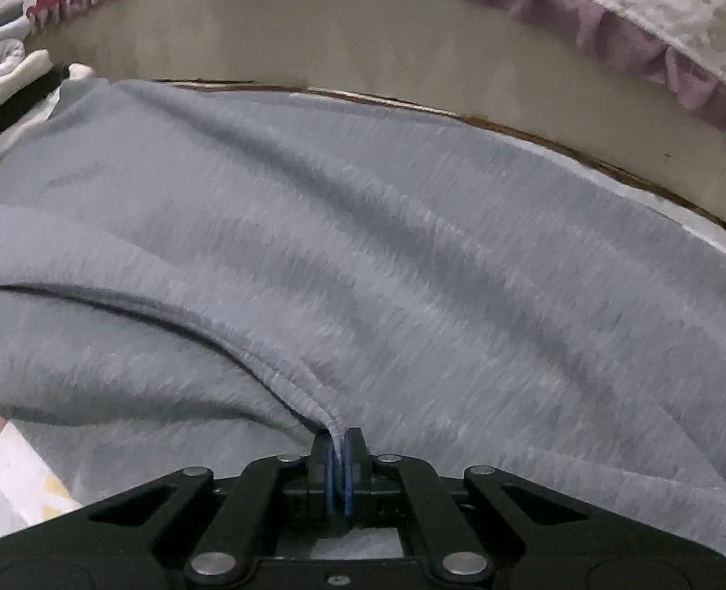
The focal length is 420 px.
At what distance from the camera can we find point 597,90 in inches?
11.98

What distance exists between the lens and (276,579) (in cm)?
4.9

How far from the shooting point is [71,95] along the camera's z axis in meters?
0.512

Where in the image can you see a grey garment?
[401,245]

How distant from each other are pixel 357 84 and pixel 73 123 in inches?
15.71

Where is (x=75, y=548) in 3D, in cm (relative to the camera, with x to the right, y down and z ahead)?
(-4.5, 3.9, 4.6)

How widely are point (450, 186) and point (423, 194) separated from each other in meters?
0.021

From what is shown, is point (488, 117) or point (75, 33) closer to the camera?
point (488, 117)

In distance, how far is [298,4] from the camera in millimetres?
372

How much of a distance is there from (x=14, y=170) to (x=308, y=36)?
16.04 inches

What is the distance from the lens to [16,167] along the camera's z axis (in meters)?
0.404

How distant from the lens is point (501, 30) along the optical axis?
1.019 feet

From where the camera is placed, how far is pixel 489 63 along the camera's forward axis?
0.341 meters

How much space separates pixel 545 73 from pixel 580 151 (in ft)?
0.271

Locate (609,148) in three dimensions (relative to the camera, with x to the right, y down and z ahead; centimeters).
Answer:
(23.3, -14.6, 33.6)

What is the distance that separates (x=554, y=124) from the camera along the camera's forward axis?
352 millimetres

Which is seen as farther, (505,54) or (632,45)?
(505,54)

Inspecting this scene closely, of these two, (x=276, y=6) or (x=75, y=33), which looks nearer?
(x=276, y=6)
